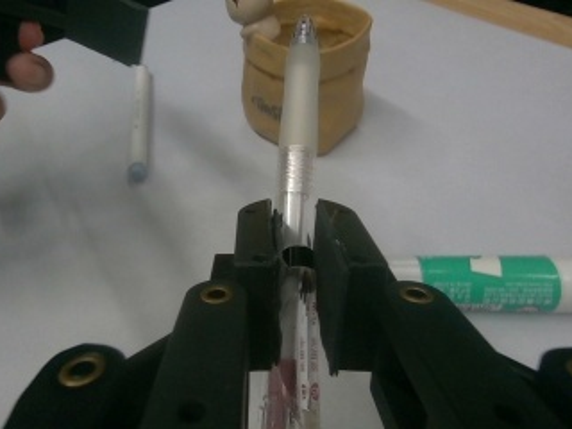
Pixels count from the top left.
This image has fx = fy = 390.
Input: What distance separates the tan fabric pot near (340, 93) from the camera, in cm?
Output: 23.6 cm
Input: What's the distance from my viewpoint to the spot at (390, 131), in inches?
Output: 11.1 in
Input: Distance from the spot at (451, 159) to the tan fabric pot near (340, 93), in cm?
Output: 8.6 cm
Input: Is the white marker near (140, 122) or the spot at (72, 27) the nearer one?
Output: the spot at (72, 27)
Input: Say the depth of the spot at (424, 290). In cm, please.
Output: 7.2 cm
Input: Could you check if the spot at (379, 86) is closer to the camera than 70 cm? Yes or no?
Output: yes
